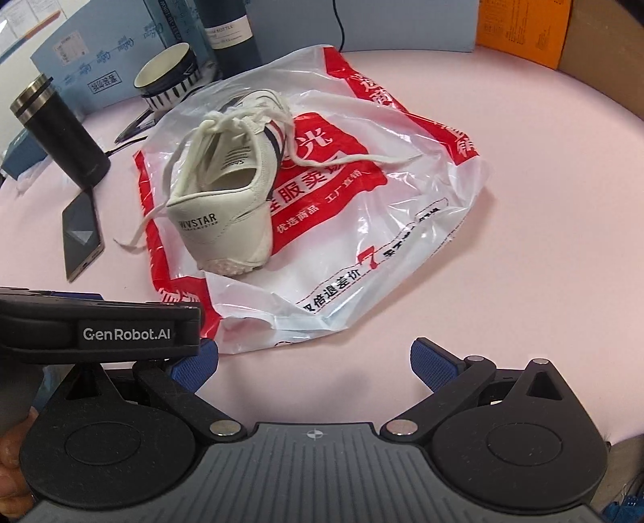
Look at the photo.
Query: Roughly how far is the point at (324, 406) from the point at (350, 392) in the actual scene in cm?
Result: 2.0 centimetres.
Query: What's the depth of the point at (279, 362) in this frame in cm?
Result: 20.2 centimetres.
Query: Along the optical axis, what's the offset from the point at (469, 348) to the point at (201, 181) in cm?
Result: 6.1 centimetres.
Query: Camera-to-point at (477, 310) range in cm?
Result: 19.9 centimetres.
Query: please estimate depth for the point at (350, 392)
Answer in cm.
Result: 18.6 centimetres.
Query: Please report the distance between the lens and the point at (324, 406). Answer in cm.
Result: 18.4 centimetres.
